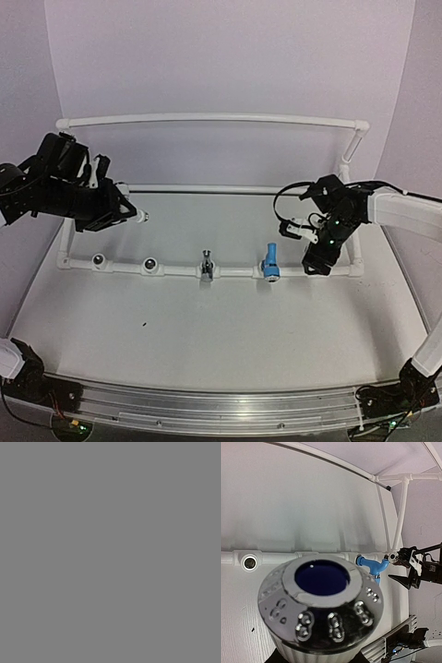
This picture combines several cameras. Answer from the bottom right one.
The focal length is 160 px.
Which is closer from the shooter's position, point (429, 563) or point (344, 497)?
point (429, 563)

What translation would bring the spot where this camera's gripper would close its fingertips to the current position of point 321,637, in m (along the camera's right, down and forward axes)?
(0.004, -0.021, -0.046)

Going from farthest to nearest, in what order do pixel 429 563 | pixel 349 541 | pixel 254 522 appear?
pixel 349 541
pixel 429 563
pixel 254 522

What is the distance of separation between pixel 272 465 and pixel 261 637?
1.536 ft

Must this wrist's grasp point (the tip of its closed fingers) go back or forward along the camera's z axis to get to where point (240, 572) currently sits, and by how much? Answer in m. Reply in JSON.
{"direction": "forward", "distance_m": 0.210}

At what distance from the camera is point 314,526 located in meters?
0.45

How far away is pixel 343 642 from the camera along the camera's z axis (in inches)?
1.89

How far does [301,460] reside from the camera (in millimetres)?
468

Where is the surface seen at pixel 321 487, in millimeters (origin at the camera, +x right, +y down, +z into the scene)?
(-31, -220, 498)

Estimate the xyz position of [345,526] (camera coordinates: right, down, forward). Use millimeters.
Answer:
(47, -87, 529)

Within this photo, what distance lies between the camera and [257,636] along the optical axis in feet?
0.97

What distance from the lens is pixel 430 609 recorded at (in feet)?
2.18

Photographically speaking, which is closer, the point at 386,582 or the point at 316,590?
the point at 316,590

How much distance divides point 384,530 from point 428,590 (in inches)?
15.44

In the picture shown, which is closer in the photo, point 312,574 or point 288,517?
point 312,574

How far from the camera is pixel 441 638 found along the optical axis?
43.5 centimetres

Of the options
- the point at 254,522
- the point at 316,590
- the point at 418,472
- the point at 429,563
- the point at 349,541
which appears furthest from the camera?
the point at 418,472

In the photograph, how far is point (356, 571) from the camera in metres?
0.07

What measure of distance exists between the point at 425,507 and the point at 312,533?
25.01 inches

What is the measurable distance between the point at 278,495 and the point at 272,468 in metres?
0.10

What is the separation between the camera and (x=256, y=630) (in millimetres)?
299

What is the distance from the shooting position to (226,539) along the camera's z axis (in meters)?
0.29

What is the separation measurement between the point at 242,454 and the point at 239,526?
22.8cm

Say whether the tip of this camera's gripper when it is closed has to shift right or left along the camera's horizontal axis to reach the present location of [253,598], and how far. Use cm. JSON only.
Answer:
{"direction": "left", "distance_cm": 16.5}

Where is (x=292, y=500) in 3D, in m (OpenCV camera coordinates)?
(-0.109, -0.149, 0.419)

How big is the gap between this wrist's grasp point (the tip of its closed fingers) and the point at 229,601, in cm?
28.3

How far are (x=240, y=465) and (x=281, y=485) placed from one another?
136 mm
